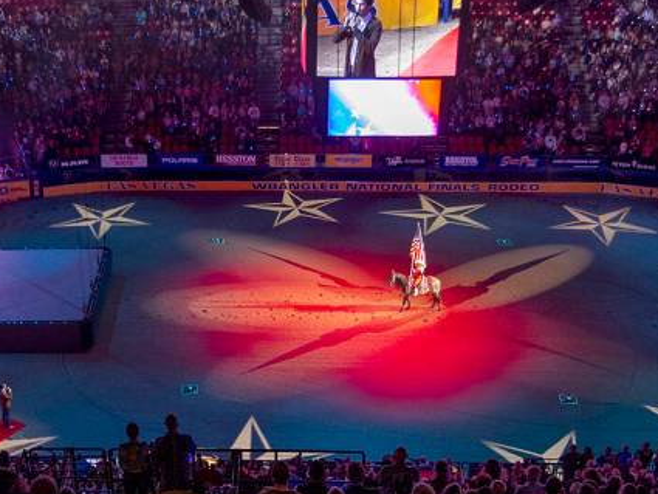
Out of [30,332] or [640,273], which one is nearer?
[30,332]

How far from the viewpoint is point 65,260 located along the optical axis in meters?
26.2

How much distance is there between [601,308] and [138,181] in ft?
54.3

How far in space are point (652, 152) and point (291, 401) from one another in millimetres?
19118

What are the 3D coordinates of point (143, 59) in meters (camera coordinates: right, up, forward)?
(-7.30, 7.37, 39.37)

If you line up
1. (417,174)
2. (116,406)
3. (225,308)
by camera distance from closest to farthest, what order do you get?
(116,406), (225,308), (417,174)

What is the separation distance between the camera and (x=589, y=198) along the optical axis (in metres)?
34.0

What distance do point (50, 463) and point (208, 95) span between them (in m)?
23.2

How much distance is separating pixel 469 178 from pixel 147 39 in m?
15.1

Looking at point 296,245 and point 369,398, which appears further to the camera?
point 296,245

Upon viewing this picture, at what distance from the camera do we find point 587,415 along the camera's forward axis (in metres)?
20.7

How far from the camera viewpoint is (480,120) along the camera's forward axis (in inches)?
1445

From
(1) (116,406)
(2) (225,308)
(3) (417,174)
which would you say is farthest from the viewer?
(3) (417,174)

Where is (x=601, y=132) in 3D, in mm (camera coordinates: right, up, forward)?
(9980, 4195, 36067)

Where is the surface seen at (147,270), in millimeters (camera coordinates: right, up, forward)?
(-5014, -647, 27613)

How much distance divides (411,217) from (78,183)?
37.0 ft

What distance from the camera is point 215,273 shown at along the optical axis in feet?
90.0

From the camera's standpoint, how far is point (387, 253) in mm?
28821

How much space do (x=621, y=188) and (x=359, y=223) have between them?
9767 mm

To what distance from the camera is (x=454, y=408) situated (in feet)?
68.7

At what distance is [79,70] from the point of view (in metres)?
38.4

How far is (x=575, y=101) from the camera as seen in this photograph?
121 feet
